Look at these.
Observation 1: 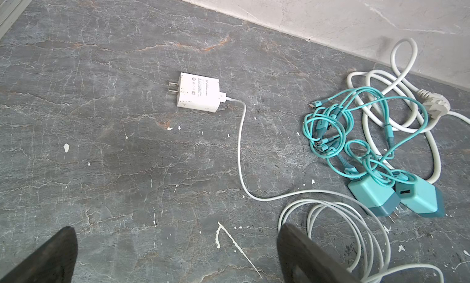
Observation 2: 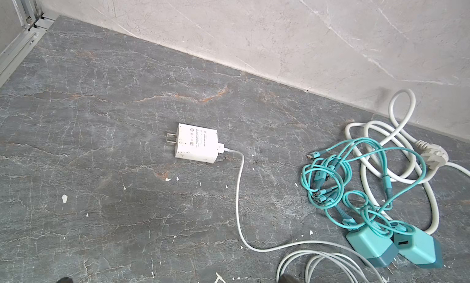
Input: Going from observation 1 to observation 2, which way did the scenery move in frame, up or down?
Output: down
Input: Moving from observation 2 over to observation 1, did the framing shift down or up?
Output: down
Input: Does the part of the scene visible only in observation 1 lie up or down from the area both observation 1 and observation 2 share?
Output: down
